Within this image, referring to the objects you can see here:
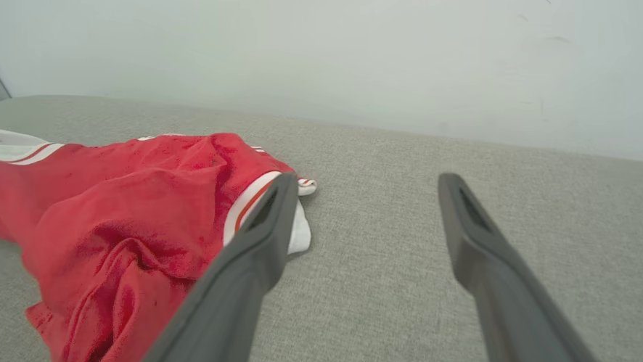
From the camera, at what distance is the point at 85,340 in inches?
8.28

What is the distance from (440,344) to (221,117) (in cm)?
39.2

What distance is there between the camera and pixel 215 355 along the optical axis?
0.066 metres

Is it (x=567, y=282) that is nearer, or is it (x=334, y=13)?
(x=567, y=282)

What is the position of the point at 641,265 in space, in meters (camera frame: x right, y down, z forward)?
(0.237, 0.064, 0.235)

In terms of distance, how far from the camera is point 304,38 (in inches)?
22.95

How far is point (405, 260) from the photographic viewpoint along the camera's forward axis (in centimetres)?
26.0

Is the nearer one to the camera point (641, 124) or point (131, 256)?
point (131, 256)

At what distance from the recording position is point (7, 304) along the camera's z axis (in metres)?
0.274

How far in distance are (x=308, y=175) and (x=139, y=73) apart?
0.599 meters

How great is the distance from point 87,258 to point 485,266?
0.241 m

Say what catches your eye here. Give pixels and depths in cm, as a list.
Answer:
- garment [119, 225]: 23.4 cm
- pale wall [366, 14]: 52.1 cm

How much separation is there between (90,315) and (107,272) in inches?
0.96

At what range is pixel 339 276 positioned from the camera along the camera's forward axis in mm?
256

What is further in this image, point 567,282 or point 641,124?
point 641,124

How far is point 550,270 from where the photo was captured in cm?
24.0

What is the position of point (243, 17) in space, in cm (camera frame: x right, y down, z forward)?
(-13.1, -27.7, 59.9)

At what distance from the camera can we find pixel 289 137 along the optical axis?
422mm
